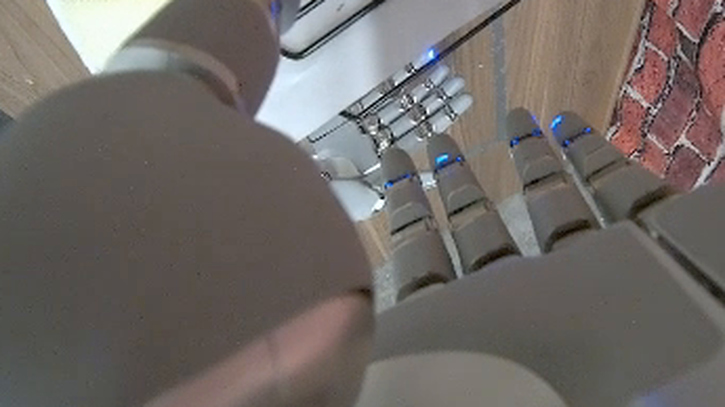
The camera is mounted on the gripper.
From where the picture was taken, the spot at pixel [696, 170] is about 0.672 m away.
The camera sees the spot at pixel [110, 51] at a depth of 0.429 m.
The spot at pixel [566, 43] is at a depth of 0.621 m.
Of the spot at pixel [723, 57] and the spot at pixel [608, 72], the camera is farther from the spot at pixel [608, 72].
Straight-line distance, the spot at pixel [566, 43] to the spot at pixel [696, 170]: 0.307 m.
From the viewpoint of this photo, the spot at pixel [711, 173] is 0.634 m away.
